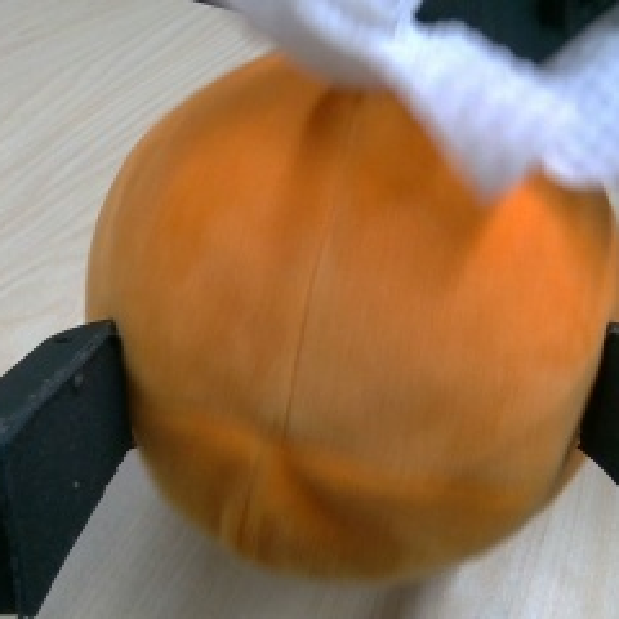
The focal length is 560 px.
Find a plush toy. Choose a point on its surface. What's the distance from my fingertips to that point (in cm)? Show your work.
Where the fingertips would meet: pixel (354, 346), depth ≈ 11.4 cm
Plush toy: pixel (357, 279), depth ≈ 8.5 cm
Forward = object depth - fingertip depth = 8.5 - 11.4 = -2.9 cm
Right of the fingertips ≈ -0.2 cm
Down from the fingertips ≈ -1.2 cm
Distance = sqrt(forward^2 + right^2 + down^2) = sqrt((-2.9)^2 + (-0.2)^2 + (-1.2)^2) = 3.1 cm
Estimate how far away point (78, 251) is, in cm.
23.3
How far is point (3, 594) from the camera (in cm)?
6.4
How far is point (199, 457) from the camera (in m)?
0.08
